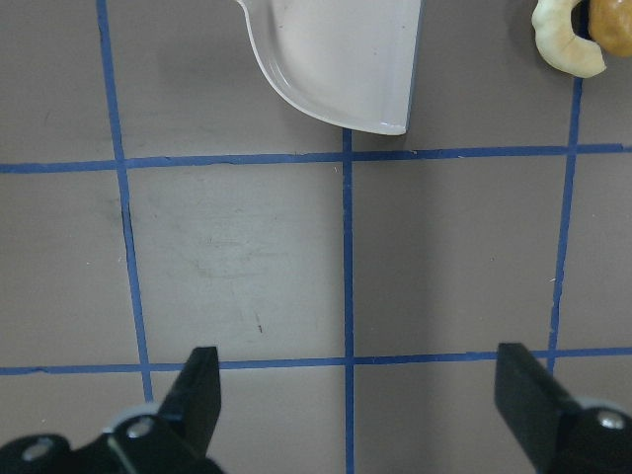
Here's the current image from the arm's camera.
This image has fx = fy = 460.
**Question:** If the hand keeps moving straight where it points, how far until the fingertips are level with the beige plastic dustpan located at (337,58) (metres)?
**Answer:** It's 0.340 m.

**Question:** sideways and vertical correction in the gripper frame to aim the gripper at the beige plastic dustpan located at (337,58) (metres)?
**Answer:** It's 0.006 m to the left and 0.149 m up.

